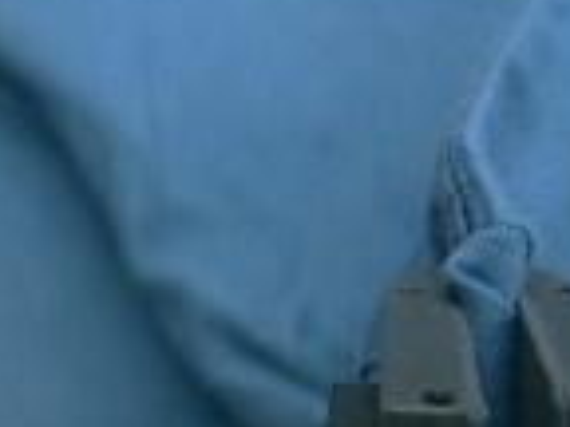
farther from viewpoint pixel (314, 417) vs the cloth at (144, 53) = the cloth at (144, 53)
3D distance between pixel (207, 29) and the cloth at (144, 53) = 17 mm
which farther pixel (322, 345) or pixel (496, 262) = pixel (322, 345)
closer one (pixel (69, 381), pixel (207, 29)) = pixel (69, 381)
